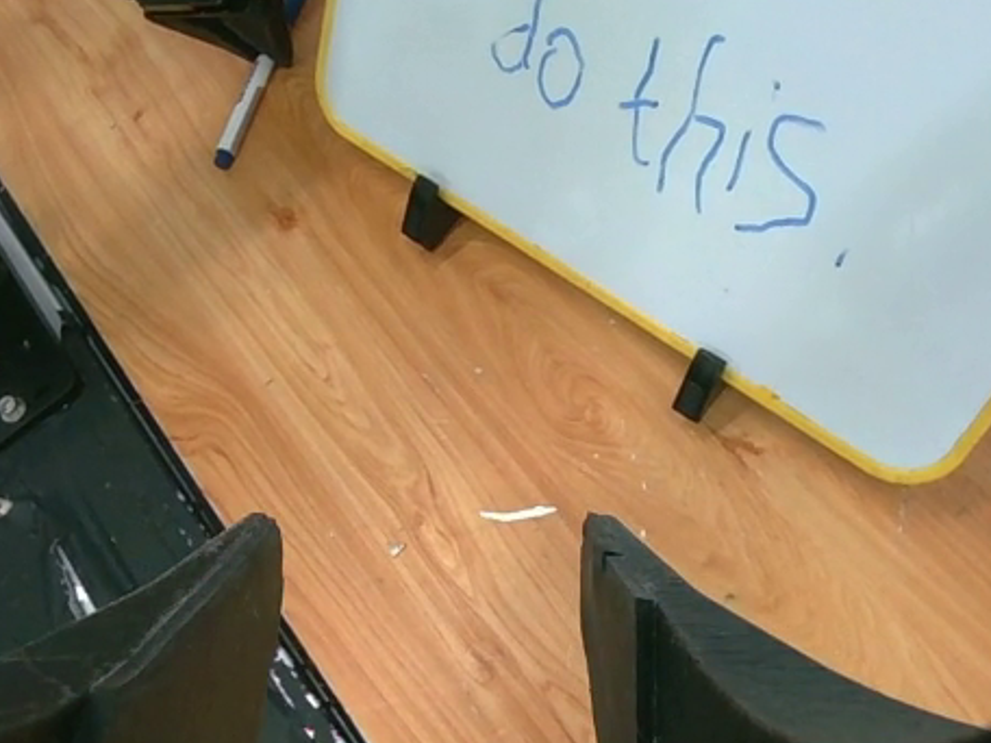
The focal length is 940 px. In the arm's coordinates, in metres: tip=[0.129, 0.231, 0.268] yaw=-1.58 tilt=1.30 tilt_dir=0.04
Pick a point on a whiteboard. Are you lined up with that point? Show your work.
Whiteboard: at (831, 120)
Where the gripper would land if lowered straight down: (565, 722)
Error right in the picture: about 0.110 m
Error up in the picture: about 0.185 m
Picture right, in the arm's axes = (cos(yaw), sin(yaw)) = (cos(-1.58), sin(-1.58)) = (-0.009, -1.000)
Picture up, in the arm's axes = (-sin(yaw), cos(yaw)) = (1.000, -0.009)
Move = error right * picture right + error up * picture up = 0.110 * (-0.009, -1.000) + 0.185 * (1.000, -0.009) = (0.184, -0.112) m
Goal = tip + move = (0.129, 0.231) + (0.184, -0.112) = (0.313, 0.119) m
Length of the move = sqrt(0.184^2 + (-0.112)^2) = 0.215 m
Lined up (within 0.02 m)? 0.215 >= 0.02, so no
